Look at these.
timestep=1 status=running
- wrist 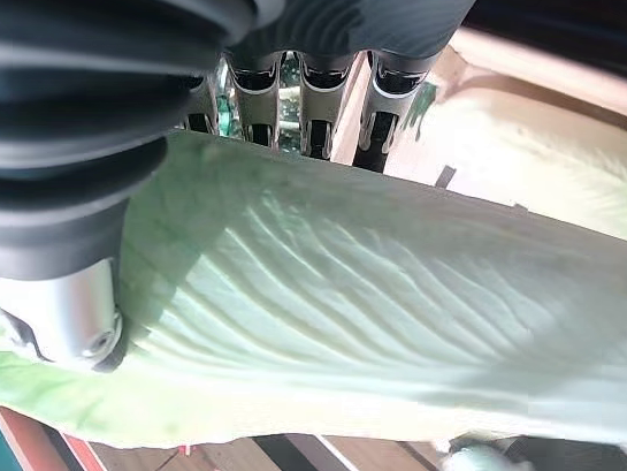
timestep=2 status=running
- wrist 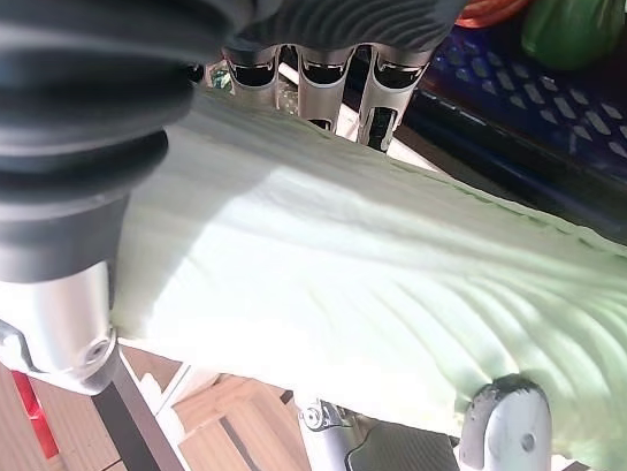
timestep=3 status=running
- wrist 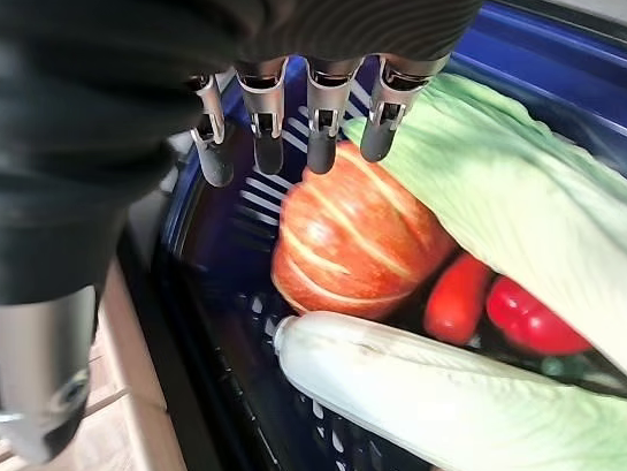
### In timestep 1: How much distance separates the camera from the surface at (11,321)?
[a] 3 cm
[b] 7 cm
b

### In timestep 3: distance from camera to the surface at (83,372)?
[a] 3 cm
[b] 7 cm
b

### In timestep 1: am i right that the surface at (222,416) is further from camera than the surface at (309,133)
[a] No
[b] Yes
a

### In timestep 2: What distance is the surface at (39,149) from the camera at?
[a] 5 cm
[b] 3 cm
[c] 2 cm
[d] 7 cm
a

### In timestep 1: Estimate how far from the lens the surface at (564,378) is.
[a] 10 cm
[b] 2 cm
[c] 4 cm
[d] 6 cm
a

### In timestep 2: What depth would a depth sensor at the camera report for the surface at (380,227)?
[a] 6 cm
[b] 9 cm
b

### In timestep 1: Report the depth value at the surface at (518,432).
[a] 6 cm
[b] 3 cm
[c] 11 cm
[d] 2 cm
c

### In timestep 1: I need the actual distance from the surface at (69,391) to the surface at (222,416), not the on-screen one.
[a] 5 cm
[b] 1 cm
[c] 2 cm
a

